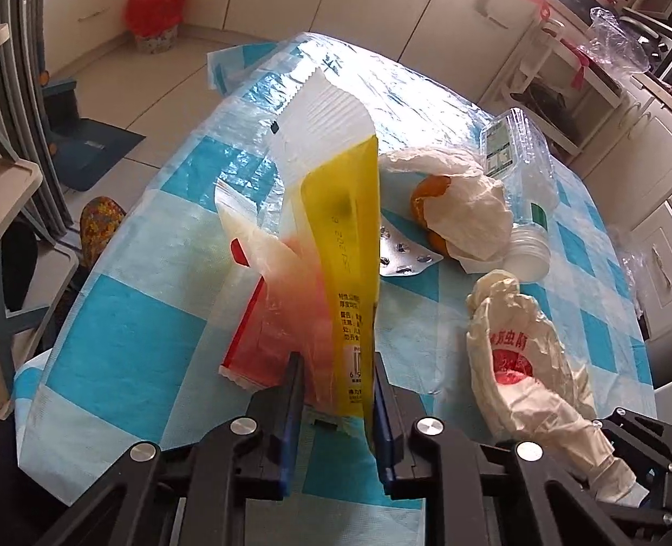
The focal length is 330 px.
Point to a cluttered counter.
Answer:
(669,35)

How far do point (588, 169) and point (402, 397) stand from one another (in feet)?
4.21

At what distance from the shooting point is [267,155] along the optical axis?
0.20 meters

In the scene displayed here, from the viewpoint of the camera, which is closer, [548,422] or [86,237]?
[548,422]

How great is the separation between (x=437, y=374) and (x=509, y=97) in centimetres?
112.8

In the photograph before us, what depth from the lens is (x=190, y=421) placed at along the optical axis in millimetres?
106

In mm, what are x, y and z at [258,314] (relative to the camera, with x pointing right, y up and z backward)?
(-30, -16, -128)

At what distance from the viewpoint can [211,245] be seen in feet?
0.49

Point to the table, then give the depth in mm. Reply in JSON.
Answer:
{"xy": [128, 317], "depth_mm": 117}

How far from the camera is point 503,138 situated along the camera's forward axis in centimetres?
24.0

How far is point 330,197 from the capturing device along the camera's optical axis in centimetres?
8.5

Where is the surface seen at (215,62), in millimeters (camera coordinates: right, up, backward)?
(-180, 318, -406)

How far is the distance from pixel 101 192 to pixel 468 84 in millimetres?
1283

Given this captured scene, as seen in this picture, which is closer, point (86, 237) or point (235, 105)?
point (235, 105)

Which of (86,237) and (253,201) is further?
(86,237)

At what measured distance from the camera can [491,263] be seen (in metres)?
0.19

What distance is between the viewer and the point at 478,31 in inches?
35.48

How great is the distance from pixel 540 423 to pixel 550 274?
175 mm

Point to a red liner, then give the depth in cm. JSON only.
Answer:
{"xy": [154, 18], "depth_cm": 82.0}

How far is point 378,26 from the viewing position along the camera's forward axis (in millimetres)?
987
